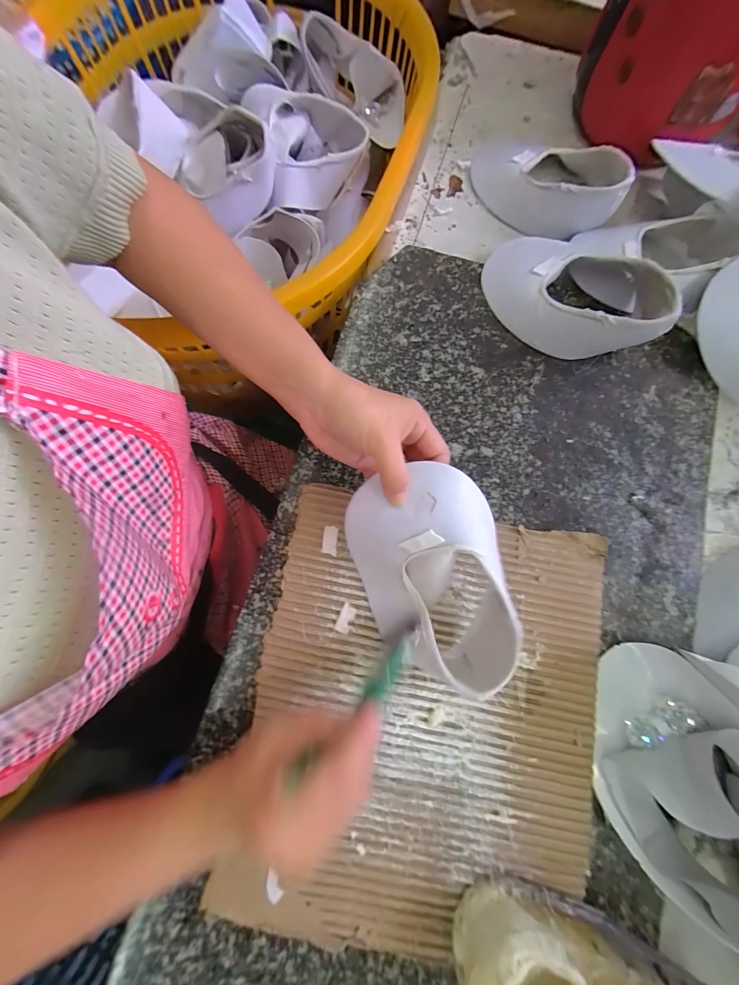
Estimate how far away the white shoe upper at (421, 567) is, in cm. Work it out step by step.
Edge pixels: (409, 464), (492, 695)
Actual size: about 18.4 cm
Size in pixels = sqrt((492 - 409)^2 + (695 - 464)^2) = 245 px
Focal length: about 340 px
Distance from the camera = focal length * actual size / size in pixels = 340 * 18.4 / 245 = 25.5 cm
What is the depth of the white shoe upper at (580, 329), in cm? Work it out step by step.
Edge pixels: (480, 278), (677, 321)
Actual size: about 19.5 cm
Size in pixels = sqrt((677 - 480)^2 + (321 - 278)^2) = 202 px
Distance from the camera = focal length * actual size / size in pixels = 340 * 19.5 / 202 = 32.8 cm
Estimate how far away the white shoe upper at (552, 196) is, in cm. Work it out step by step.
Edge pixels: (469, 171), (635, 180)
Actual size: about 18.5 cm
Size in pixels = sqrt((635 - 469)^2 + (180 - 171)^2) = 166 px
Distance from the camera = focal length * actual size / size in pixels = 340 * 18.5 / 166 = 37.9 cm
